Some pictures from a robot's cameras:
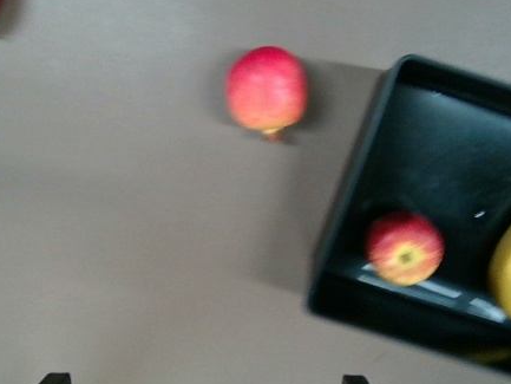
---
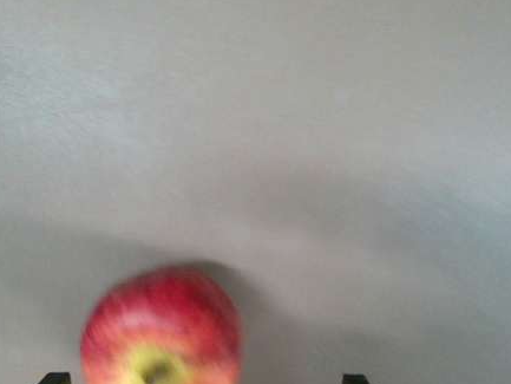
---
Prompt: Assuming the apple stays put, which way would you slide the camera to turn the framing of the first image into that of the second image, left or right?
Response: Right

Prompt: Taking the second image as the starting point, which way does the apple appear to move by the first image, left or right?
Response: Right

